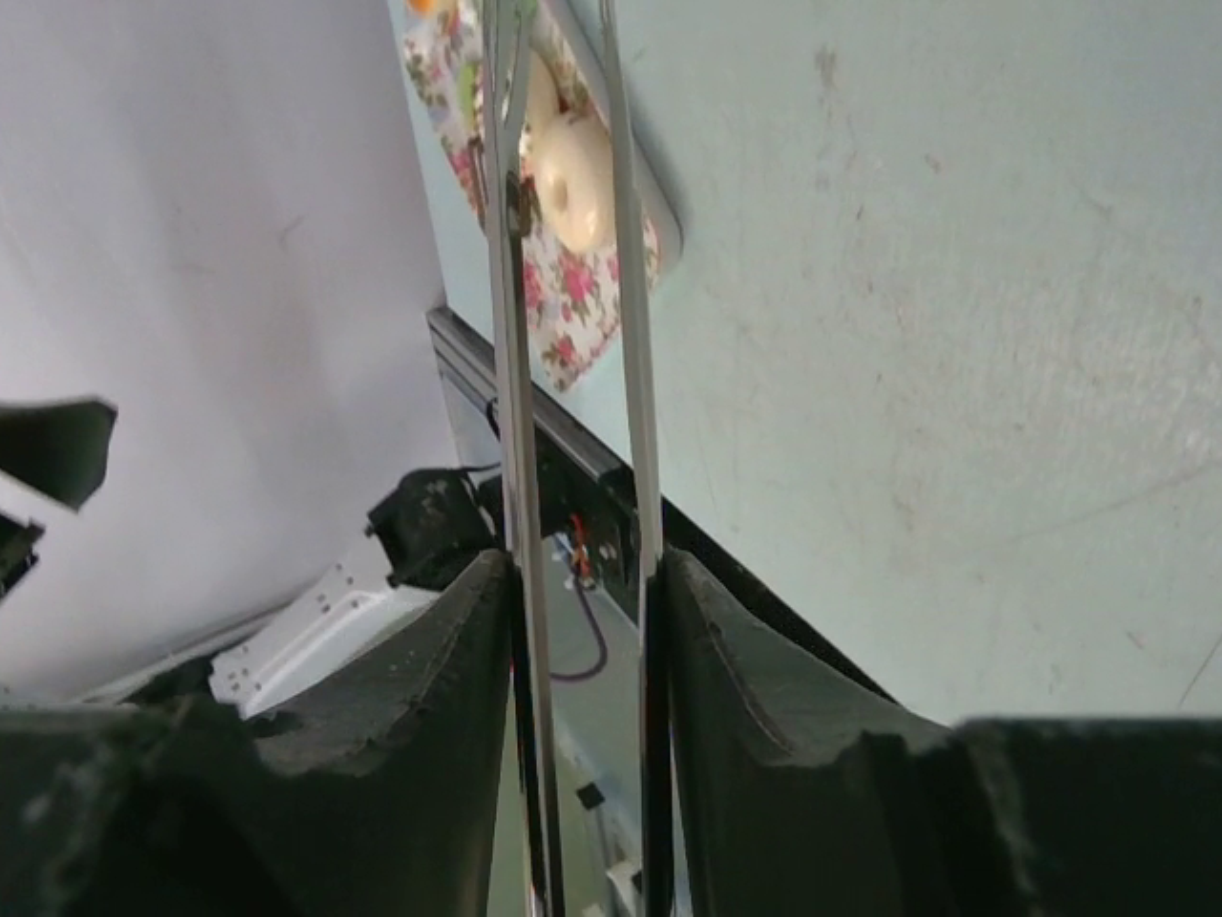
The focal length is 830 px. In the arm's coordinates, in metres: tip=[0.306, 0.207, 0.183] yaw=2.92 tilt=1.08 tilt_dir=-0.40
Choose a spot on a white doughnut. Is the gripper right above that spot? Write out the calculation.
White doughnut: at (573, 144)
Spot straight below the gripper: (1185, 308)
Gap right in the image ≈ -0.270 m
Gap up in the image ≈ -0.038 m, ignoring height (the point only appears above the landing spot because of the viewpoint)
Image right, in the arm's axes = (cos(yaw), sin(yaw)) = (cos(2.92), sin(2.92)) = (-0.976, 0.220)
Image up, in the arm's axes = (-sin(yaw), cos(yaw)) = (-0.220, -0.976)
Move = gap right × image right + gap up × image up = -0.270 × (-0.976, 0.220) + (-0.038) × (-0.220, -0.976) = (0.272, -0.022) m
Goal = tip + move = (0.306, 0.207) + (0.272, -0.022) = (0.578, 0.185) m
Distance to move = √(0.272² + (-0.022)²) = 0.273 m
Lined up (within 0.02 m)? 0.273 ≥ 0.02, so no
